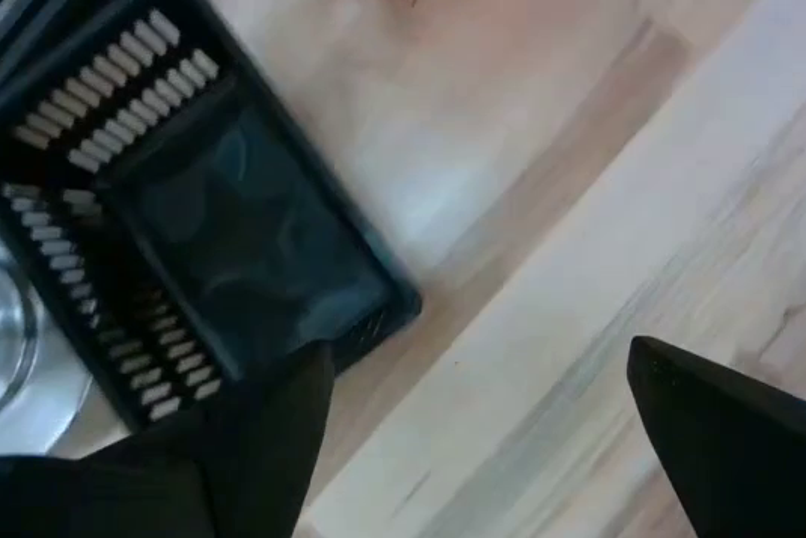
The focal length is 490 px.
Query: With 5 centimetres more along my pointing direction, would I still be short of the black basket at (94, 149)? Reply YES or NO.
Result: YES
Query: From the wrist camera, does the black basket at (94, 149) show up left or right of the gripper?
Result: left
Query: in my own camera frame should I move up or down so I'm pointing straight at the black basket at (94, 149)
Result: up
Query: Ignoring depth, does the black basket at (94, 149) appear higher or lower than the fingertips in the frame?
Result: higher
